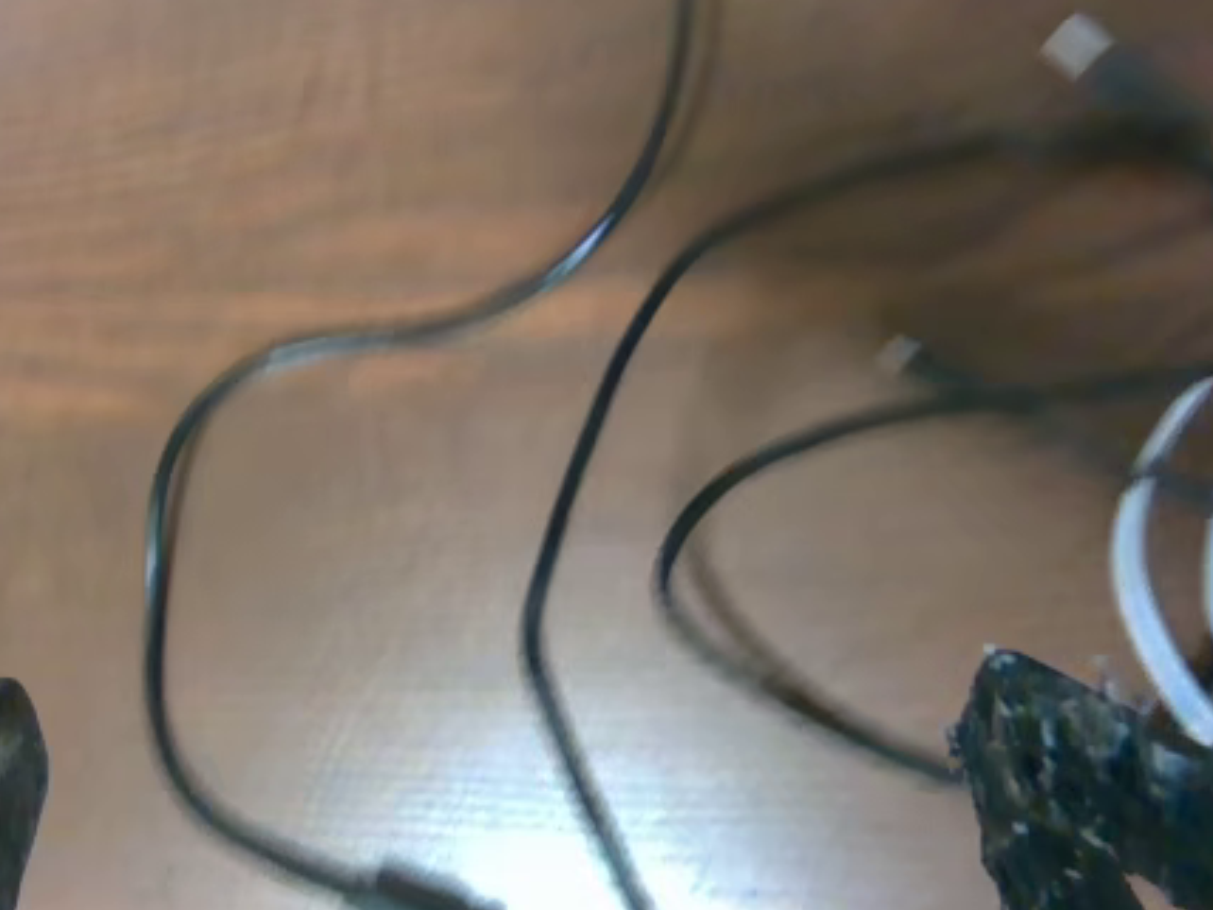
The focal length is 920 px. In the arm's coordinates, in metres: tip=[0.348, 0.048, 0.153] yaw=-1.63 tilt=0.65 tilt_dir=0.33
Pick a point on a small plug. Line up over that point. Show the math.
Small plug: at (418, 908)
Spot straight below the gripper: (646, 664)
Offset right in the image ~ -0.065 m
Offset up in the image ~ -0.068 m
Image right, in the arm's axes = (cos(yaw), sin(yaw)) = (cos(-1.63), sin(-1.63)) = (-0.059, -0.998)
Image up, in the arm's axes = (-sin(yaw), cos(yaw)) = (0.998, -0.059)
Move = offset right * image right + offset up * image up = -0.065 * (-0.059, -0.998) + (-0.068) * (0.998, -0.059) = (-0.064, 0.069) m
Target = tip + move = (0.348, 0.048) + (-0.064, 0.069) = (0.284, 0.117) m
Length of the move = sqrt((-0.064)**2 + 0.069**2) = 0.094 m
Lined up before moving (within 0.02 m)? 0.094 >= 0.02, so no
